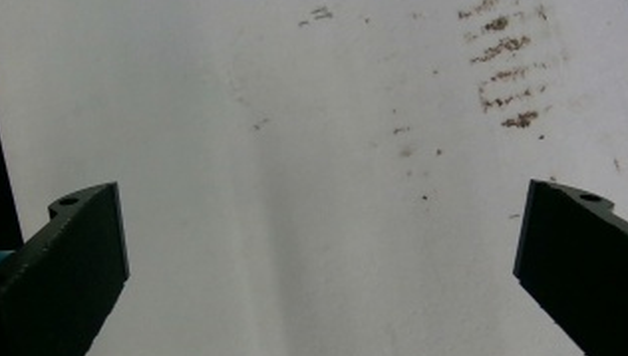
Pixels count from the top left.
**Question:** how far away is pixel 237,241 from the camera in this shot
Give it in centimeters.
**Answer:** Around 19.7 cm

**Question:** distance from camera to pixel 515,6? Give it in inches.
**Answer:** Around 8.1 in

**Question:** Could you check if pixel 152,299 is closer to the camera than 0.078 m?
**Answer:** No

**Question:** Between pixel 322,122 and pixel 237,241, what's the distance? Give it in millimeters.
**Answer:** Around 67 mm

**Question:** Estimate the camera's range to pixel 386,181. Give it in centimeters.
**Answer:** Around 20.2 cm

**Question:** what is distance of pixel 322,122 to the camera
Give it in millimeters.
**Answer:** Around 200 mm

